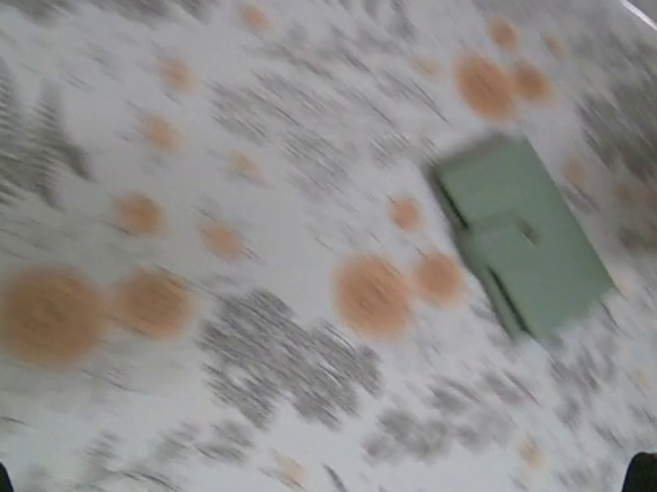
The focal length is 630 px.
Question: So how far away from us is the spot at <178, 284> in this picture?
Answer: ~26.6 centimetres

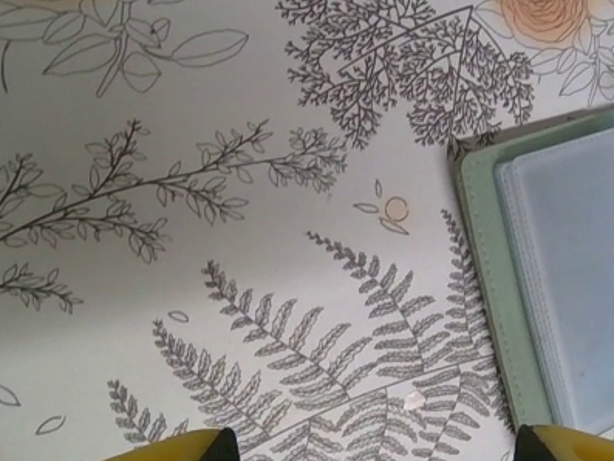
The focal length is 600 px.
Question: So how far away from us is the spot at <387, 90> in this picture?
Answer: ~17.5 centimetres

